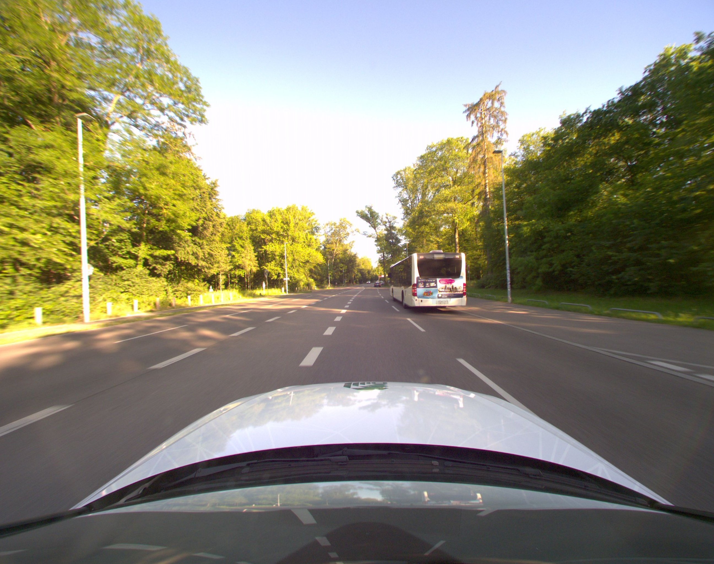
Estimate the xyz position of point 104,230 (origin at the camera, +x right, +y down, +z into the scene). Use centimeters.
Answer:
(-1637, -313, 1700)

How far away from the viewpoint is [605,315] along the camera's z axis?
1089cm

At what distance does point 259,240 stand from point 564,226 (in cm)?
5039

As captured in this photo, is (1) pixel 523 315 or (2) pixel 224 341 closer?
(2) pixel 224 341

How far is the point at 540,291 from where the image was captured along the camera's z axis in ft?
71.7

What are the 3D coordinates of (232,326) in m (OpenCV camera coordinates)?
(-4.76, 1.66, 9.82)

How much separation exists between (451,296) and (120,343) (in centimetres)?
1132

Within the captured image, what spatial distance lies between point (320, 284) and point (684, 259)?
67.2m

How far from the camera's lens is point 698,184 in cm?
1060

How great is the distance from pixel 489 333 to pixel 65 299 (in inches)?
764

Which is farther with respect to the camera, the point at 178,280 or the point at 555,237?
the point at 178,280

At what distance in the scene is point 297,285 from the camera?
170ft

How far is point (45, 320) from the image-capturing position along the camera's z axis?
12.1 meters

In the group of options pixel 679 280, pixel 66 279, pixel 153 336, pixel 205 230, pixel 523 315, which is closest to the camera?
pixel 153 336

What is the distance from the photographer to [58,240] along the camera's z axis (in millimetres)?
13391

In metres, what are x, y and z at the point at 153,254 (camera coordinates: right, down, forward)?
(-15.77, -1.91, 20.18)

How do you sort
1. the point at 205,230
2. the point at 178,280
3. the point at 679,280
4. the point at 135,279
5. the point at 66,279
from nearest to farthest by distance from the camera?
the point at 679,280 < the point at 66,279 < the point at 135,279 < the point at 205,230 < the point at 178,280

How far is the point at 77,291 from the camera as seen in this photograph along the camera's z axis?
1376cm

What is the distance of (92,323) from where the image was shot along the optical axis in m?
12.5

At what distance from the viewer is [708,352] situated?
5276 millimetres

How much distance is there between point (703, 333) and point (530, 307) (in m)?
7.55

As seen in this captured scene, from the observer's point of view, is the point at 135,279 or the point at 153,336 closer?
the point at 153,336

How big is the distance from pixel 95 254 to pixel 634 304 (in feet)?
117
